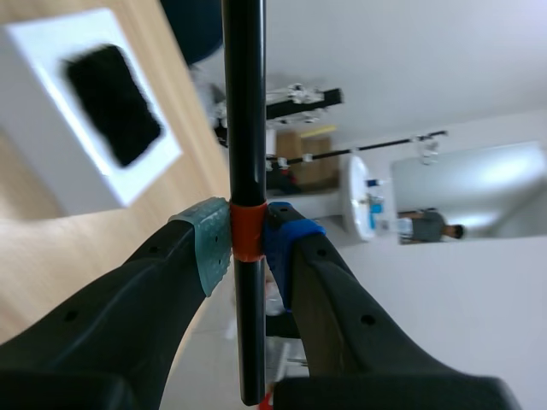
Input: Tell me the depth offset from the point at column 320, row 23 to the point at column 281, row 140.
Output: 0.87 metres
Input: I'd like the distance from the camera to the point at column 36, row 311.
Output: 0.29 metres
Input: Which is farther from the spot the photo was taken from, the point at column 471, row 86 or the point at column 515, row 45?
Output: The point at column 471, row 86
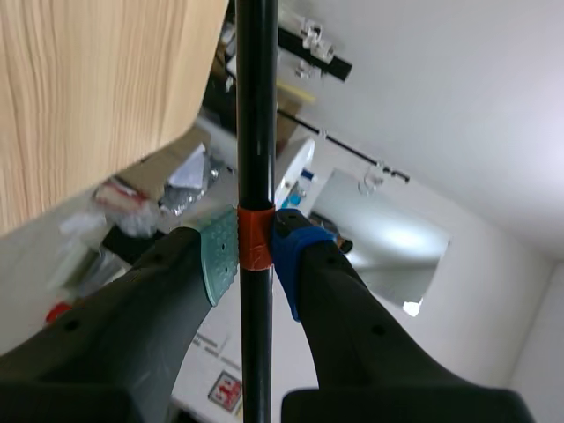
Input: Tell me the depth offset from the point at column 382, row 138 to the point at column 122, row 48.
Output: -1.86 metres
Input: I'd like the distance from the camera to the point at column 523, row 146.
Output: 1.57 metres
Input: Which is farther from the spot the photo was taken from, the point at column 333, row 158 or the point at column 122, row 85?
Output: The point at column 333, row 158
